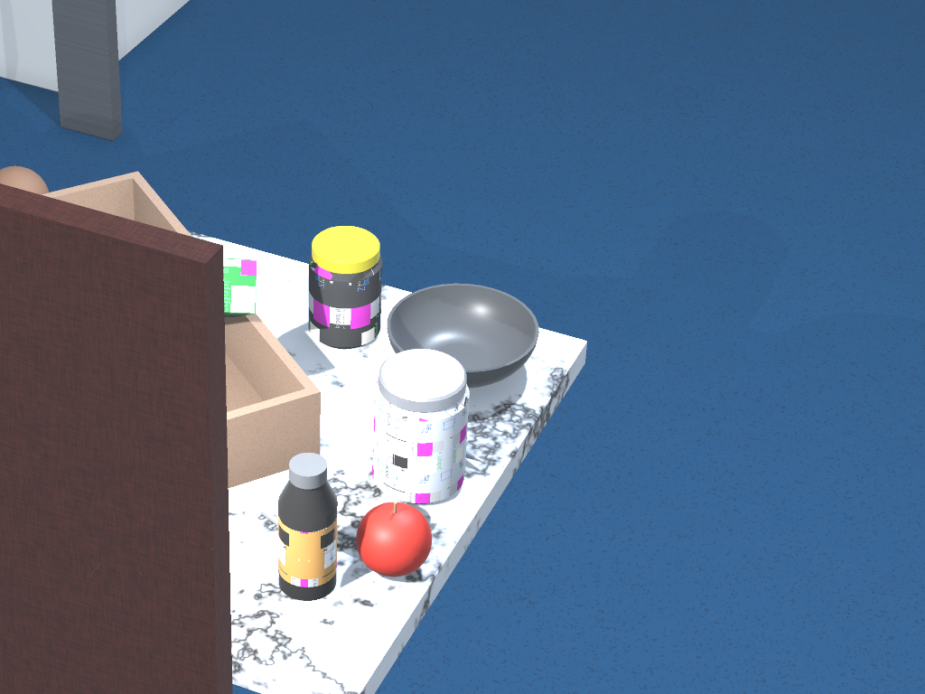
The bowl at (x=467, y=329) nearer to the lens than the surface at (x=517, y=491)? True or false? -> True.
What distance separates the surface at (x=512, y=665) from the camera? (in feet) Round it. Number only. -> 10
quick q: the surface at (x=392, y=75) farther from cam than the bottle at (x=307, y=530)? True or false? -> True.
